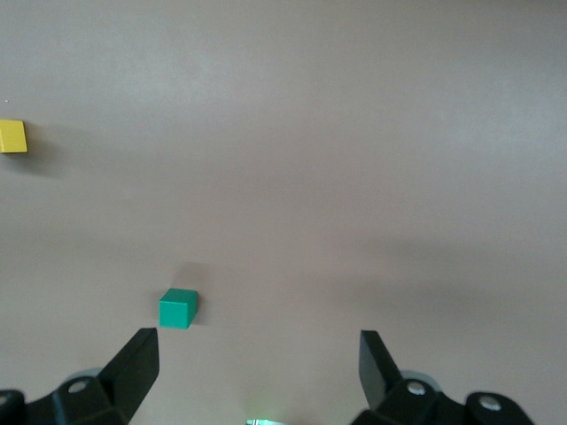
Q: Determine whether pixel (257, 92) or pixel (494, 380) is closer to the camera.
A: pixel (257, 92)
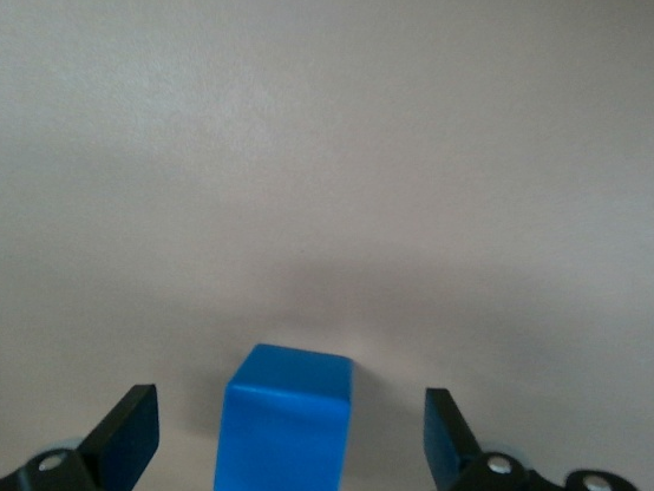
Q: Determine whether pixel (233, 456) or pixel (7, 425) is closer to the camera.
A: pixel (233, 456)
